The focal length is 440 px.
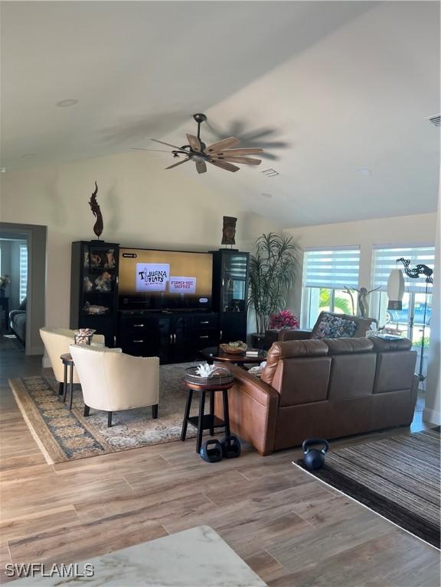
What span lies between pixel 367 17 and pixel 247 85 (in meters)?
1.49

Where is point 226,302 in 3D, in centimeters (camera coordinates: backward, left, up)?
(-771, -10, -15)

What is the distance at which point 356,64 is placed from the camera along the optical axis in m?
3.71

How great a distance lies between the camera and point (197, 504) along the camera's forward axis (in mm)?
2893

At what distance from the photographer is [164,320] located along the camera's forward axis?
6.98 meters

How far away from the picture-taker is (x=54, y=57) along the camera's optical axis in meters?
2.56

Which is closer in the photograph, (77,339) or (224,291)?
(77,339)

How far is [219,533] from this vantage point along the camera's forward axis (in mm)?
2582

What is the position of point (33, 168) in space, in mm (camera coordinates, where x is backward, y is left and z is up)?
(-6344, 2692, 1800)

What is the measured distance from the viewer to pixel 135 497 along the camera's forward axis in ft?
9.70

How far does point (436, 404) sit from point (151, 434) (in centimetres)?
303

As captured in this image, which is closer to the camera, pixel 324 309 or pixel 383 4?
pixel 383 4

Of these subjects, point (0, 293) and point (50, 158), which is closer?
point (50, 158)

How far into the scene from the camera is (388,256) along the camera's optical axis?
6.49 metres

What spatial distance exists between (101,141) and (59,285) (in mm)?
2305

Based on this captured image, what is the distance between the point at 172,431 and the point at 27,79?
10.1 feet

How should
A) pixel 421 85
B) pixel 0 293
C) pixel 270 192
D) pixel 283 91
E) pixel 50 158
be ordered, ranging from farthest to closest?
pixel 0 293 → pixel 270 192 → pixel 50 158 → pixel 283 91 → pixel 421 85

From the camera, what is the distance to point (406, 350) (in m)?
4.42

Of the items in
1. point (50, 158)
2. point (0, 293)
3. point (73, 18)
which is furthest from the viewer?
point (0, 293)

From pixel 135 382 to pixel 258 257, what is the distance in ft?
15.3

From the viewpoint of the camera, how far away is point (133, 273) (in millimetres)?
7012

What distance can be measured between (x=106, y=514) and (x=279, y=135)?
4.42 m

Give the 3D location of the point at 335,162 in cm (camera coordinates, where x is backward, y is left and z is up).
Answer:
(-546, -143, 163)
